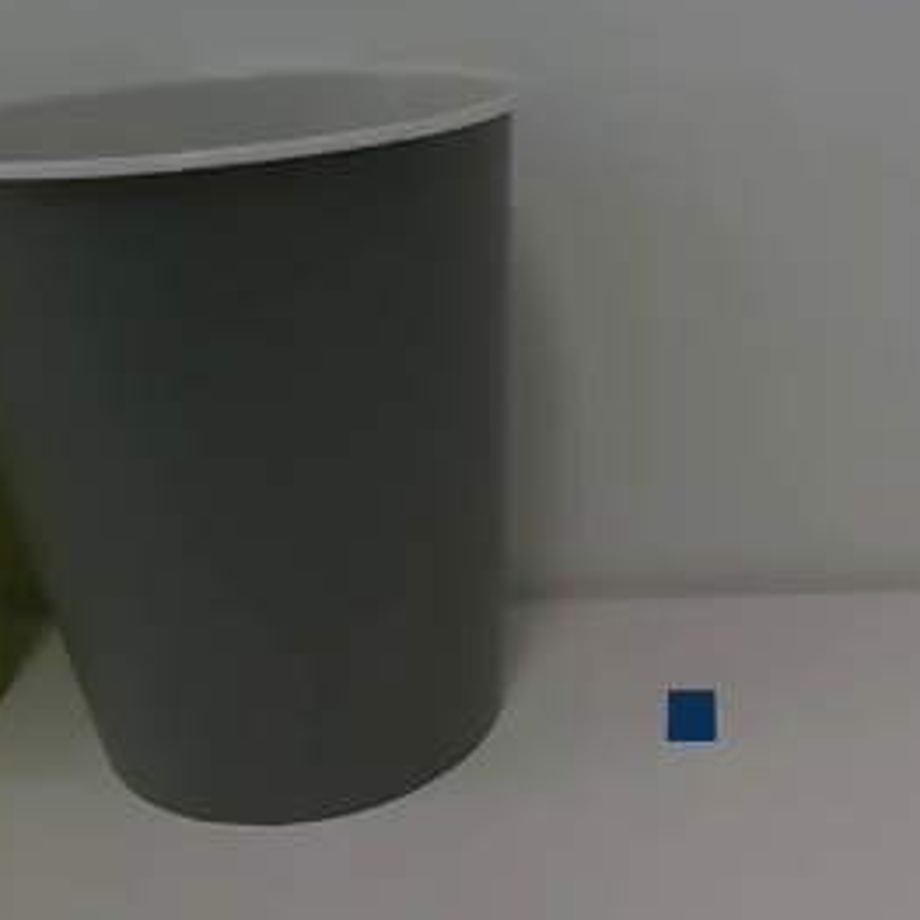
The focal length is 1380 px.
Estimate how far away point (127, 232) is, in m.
0.36
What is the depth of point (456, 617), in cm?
49.0
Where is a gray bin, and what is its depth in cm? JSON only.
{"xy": [250, 418], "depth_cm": 40.5}
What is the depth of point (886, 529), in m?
0.63
